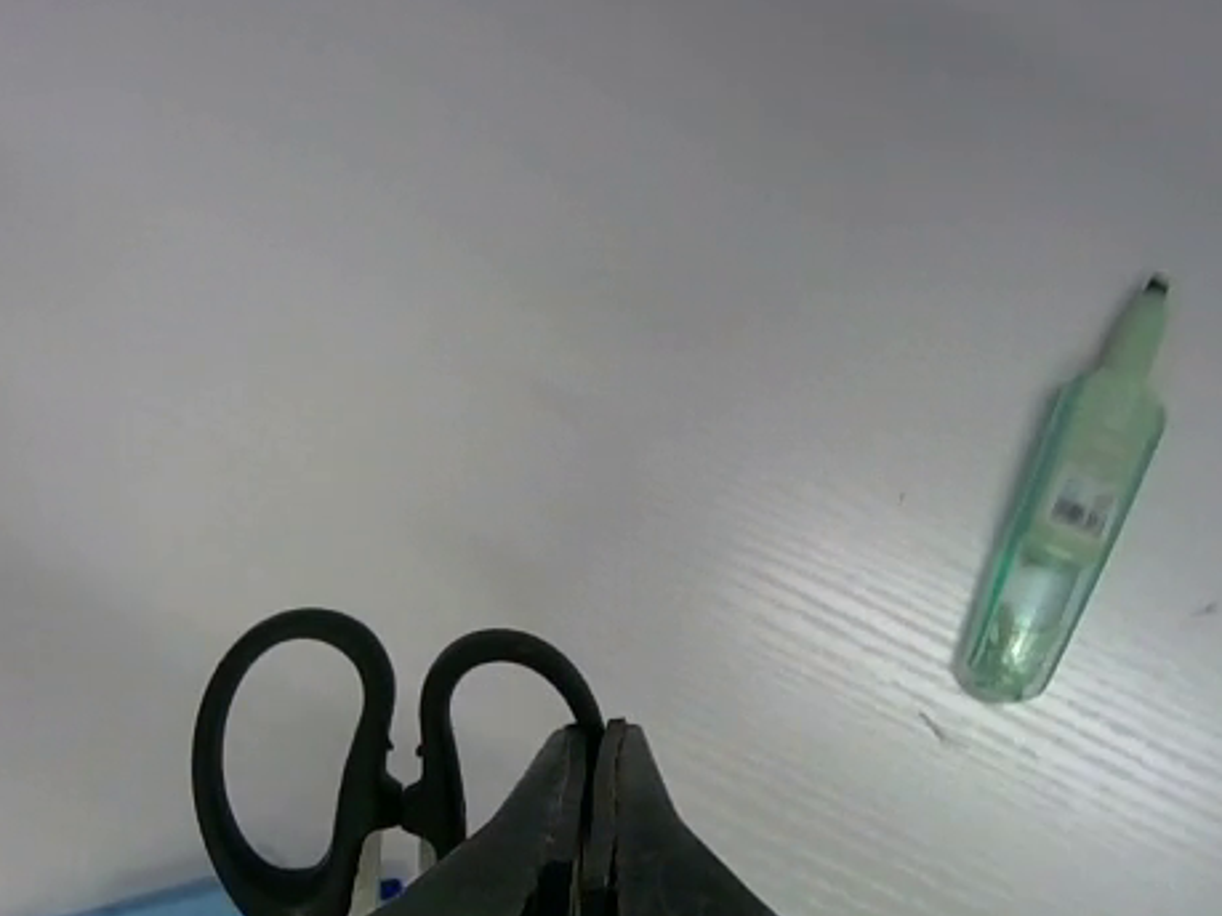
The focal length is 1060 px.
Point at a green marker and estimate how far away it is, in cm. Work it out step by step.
Position in the image: (1100, 435)
Edges: (988, 698), (1166, 284)
Apparent size = √((1166 − 988)² + (698 − 284)²) = 451 px
Real size ≈ 11.7 cm
Distance = focal length × real size ÷ apparent size = 1060 × 11.7 ÷ 451 = 27.5 cm
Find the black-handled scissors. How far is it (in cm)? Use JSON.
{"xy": [307, 901], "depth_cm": 14.2}
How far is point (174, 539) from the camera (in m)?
0.268
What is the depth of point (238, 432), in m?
0.271
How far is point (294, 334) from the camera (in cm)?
27.3
